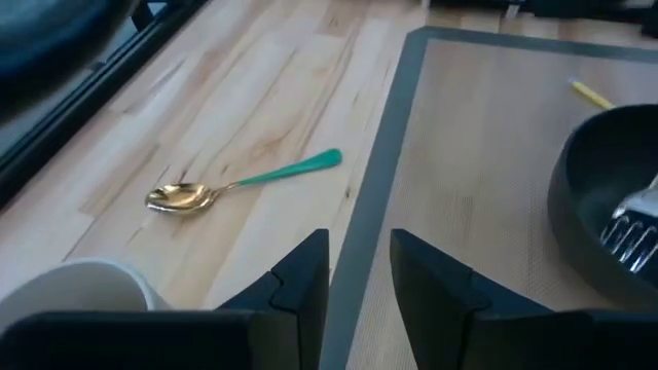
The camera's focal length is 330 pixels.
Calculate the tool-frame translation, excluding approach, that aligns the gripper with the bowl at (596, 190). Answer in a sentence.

It's 20 cm to the right and 4 cm down in the gripper's frame.

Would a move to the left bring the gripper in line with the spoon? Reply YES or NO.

YES

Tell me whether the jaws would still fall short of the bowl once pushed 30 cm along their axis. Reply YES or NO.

NO

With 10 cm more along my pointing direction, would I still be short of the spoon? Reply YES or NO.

YES

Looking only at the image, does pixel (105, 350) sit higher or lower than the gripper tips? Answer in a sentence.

In the image, pixel (105, 350) appears lower than the gripper tips.

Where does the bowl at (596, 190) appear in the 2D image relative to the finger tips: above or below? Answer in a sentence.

In the 2D image, the bowl at (596, 190) is above the finger tips.

